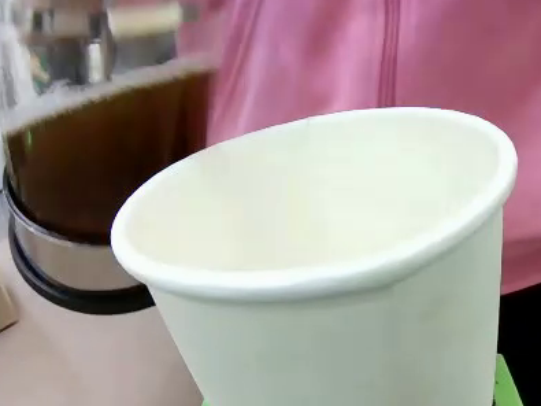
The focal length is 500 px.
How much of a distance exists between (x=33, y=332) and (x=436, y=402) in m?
0.49

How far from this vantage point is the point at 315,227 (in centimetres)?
13.2

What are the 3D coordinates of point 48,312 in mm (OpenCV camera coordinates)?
(-244, 112, 499)

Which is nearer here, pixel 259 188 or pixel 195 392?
pixel 259 188

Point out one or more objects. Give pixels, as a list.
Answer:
- jug (99, 117)

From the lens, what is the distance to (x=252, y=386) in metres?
0.07

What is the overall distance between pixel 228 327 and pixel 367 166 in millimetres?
70

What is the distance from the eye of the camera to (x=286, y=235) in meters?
0.13

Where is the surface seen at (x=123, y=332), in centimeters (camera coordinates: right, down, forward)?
(-13.5, 11.4, 43.2)

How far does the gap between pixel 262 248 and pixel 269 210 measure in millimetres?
10

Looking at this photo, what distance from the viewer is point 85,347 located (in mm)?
422

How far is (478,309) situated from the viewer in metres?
0.07

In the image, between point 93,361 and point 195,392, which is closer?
point 195,392

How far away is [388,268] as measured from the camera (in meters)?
0.06

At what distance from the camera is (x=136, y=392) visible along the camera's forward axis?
1.141 feet

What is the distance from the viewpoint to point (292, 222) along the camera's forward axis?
0.13 meters

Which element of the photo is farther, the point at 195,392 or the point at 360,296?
the point at 195,392

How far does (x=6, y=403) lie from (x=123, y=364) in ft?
0.38
